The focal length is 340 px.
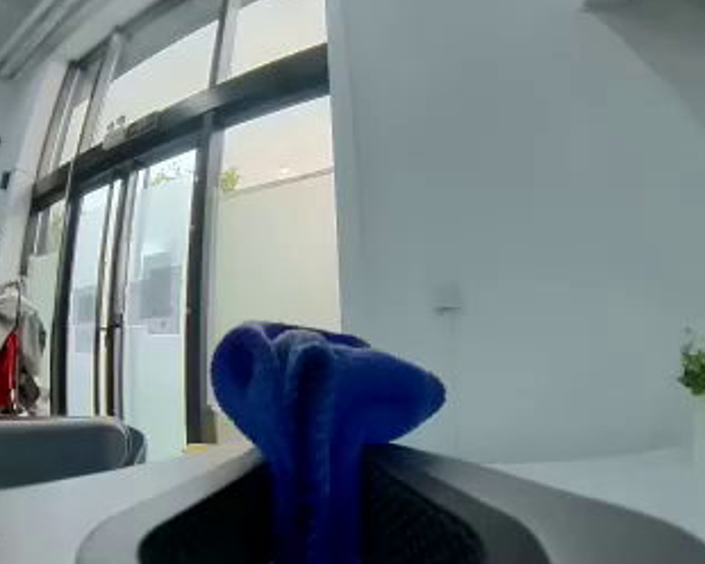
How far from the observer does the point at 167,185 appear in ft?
6.908

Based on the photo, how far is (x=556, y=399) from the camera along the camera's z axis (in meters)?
0.983

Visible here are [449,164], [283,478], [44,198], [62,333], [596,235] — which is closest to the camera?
[283,478]

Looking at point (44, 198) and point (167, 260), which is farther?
point (44, 198)

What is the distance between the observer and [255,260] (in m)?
1.803

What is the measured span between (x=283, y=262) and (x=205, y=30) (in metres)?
2.303

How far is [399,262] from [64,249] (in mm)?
2878

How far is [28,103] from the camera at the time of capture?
2755 millimetres

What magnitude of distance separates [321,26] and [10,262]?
3.661 meters

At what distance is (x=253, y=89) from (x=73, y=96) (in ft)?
10.068

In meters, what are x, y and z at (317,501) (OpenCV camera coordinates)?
(-0.009, 0.063, 0.089)

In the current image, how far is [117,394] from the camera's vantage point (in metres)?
1.947

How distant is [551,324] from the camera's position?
1023 mm

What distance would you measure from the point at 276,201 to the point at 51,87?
3845mm

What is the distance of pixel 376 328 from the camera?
119.4 centimetres

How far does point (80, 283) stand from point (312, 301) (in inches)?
81.47

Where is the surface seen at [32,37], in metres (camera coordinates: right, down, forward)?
(-3.892, -3.034, 2.623)

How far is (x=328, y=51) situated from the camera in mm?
1446

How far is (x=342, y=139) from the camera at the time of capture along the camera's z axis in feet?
4.410

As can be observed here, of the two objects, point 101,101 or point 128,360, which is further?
point 101,101

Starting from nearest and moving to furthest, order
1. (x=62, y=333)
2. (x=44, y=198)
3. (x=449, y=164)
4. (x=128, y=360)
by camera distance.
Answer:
(x=449, y=164)
(x=128, y=360)
(x=62, y=333)
(x=44, y=198)

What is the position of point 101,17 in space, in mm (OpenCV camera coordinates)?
(-2791, -3014, 2680)

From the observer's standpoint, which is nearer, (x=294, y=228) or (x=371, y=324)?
(x=371, y=324)
